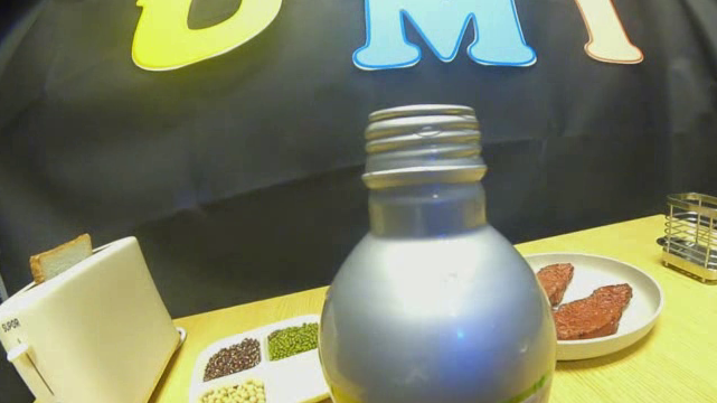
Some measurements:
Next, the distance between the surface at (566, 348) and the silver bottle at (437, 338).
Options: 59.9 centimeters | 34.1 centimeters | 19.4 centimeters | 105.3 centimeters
19.4 centimeters
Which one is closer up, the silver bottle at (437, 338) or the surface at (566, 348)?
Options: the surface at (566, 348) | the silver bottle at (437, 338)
the silver bottle at (437, 338)
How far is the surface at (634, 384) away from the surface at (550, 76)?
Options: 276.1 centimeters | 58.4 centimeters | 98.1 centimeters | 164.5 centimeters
58.4 centimeters
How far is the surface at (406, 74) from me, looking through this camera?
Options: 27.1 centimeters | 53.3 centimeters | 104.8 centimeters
53.3 centimeters
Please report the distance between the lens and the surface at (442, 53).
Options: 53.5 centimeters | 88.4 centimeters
53.5 centimeters
